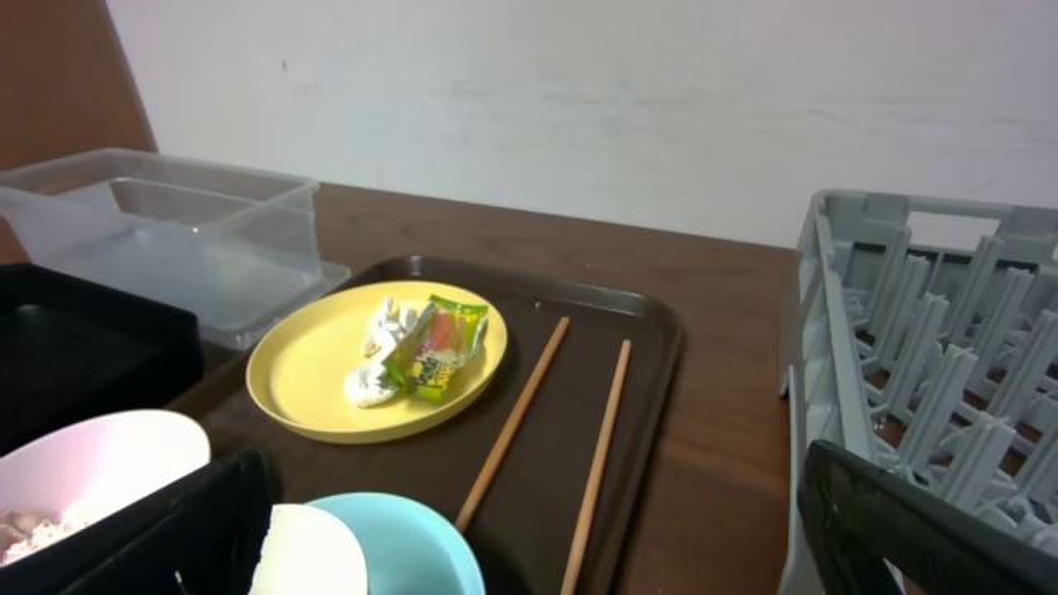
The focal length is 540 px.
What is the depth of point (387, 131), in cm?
71.5
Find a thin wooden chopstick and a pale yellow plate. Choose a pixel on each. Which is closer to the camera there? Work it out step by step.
Thin wooden chopstick: pixel (508, 430), depth ≈ 33.7 cm
Pale yellow plate: pixel (306, 356), depth ≈ 41.0 cm
Comparison: 33.7 < 41.0
Closer: thin wooden chopstick
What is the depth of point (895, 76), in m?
0.466
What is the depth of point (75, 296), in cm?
46.1
